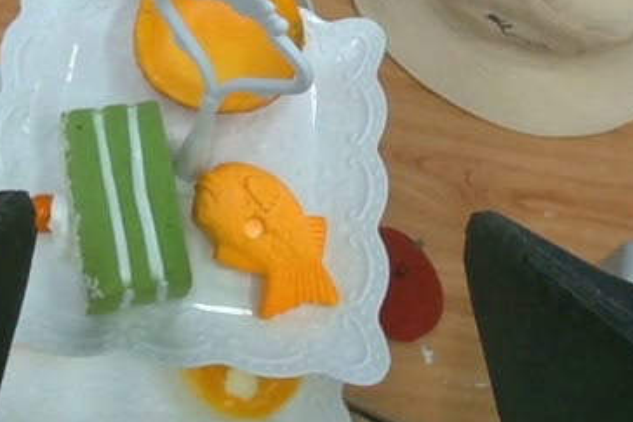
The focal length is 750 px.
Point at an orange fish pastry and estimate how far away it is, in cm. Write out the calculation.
Pixel: (266, 237)
Edge pixels: (215, 169), (321, 305)
Apparent size = sqrt((321 - 215)**2 + (305 - 169)**2) = 172 px
Real size ~ 5.9 cm
Depth = focal length * real size / apparent size = 750 * 5.9 / 172 = 25.7 cm
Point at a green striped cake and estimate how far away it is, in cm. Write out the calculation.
Pixel: (117, 153)
Edge pixels: (110, 106), (143, 303)
Apparent size = sqrt((143 - 110)**2 + (303 - 106)**2) = 200 px
Real size ~ 6.5 cm
Depth = focal length * real size / apparent size = 750 * 6.5 / 200 = 24.4 cm
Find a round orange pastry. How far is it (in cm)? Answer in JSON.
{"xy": [235, 42], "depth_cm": 26.3}
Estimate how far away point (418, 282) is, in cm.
54.4
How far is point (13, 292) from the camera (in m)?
0.137
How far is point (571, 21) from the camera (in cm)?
55.6
